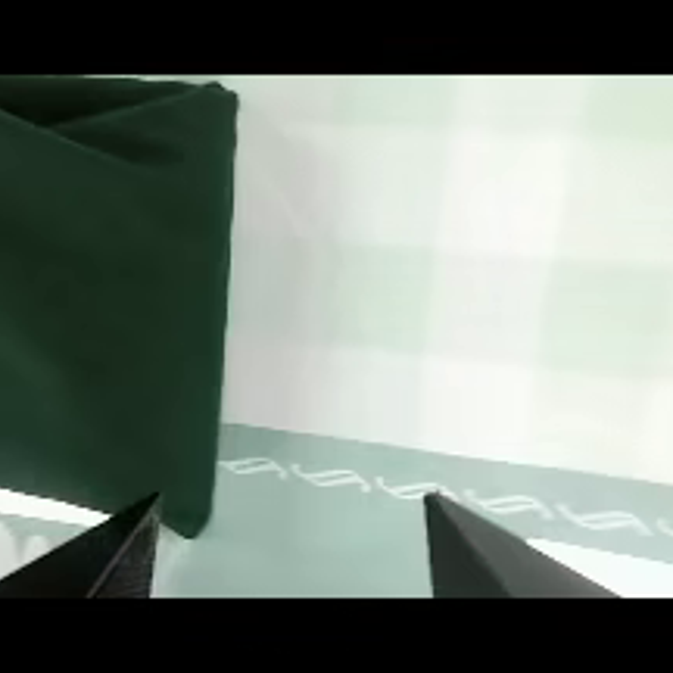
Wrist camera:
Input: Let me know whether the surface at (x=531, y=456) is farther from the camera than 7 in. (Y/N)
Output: Y
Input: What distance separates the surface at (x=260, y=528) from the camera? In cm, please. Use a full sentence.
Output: Measured from the camera, the surface at (x=260, y=528) is 32.6 cm away.
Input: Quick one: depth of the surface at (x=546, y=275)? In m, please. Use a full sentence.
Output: The surface at (x=546, y=275) lies at roughly 0.265 m from the camera.
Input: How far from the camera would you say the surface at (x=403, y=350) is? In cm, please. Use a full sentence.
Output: Along the camera's viewing axis, the surface at (x=403, y=350) is 28.3 cm out.
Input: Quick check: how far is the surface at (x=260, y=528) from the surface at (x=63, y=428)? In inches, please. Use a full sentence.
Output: A straight line from the surface at (x=260, y=528) to the surface at (x=63, y=428) would be 4.0 in long.
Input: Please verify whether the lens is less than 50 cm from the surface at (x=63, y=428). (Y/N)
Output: Y
